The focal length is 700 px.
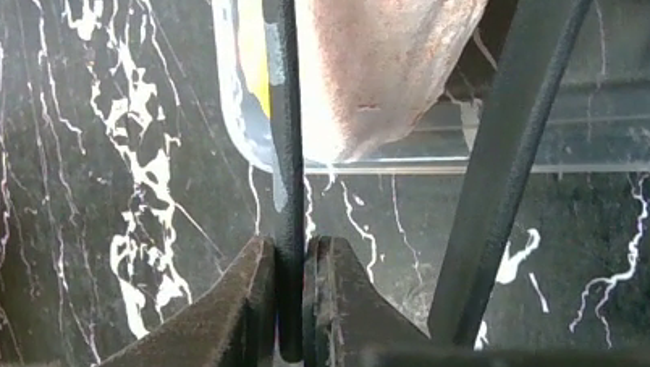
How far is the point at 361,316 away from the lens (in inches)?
3.76

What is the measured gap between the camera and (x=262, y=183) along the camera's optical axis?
0.849ft

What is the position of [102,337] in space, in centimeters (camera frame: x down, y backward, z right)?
(7.6, -35.1, -11.1)

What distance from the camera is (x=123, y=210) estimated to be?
323mm

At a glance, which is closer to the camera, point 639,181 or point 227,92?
point 639,181

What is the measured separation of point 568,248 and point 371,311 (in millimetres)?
104

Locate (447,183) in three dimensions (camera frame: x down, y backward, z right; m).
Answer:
(0.000, -0.206, 0.036)

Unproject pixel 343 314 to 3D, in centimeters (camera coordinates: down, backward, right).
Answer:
(1.8, -9.6, 0.3)

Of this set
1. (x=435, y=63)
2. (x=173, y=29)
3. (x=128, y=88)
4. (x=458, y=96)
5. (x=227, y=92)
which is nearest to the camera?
(x=435, y=63)

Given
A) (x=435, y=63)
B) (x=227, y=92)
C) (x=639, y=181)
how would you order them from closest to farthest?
(x=435, y=63), (x=639, y=181), (x=227, y=92)

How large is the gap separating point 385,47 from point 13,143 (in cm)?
31.1

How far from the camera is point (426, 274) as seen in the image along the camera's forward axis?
21.5cm

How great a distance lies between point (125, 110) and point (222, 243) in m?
0.080

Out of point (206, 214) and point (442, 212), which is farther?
point (206, 214)

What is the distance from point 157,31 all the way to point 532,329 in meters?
0.188

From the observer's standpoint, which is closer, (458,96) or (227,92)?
(458,96)

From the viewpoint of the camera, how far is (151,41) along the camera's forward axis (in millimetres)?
292

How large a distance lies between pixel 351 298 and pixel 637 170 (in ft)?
0.329

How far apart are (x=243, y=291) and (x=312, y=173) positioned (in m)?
0.136

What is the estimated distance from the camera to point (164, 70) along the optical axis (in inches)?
11.34

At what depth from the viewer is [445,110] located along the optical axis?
20.2 cm

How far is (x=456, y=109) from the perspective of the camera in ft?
0.654

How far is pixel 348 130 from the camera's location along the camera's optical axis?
0.499 ft
